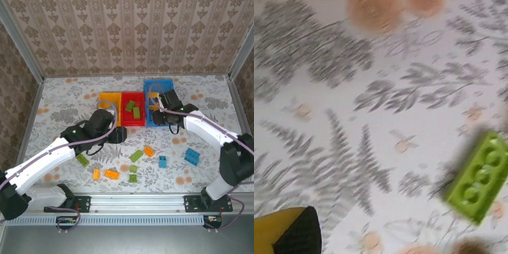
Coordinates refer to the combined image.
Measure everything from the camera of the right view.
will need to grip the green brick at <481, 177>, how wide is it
about 3.6 cm
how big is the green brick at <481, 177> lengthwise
about 6.5 cm
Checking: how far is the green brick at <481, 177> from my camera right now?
about 28.7 cm
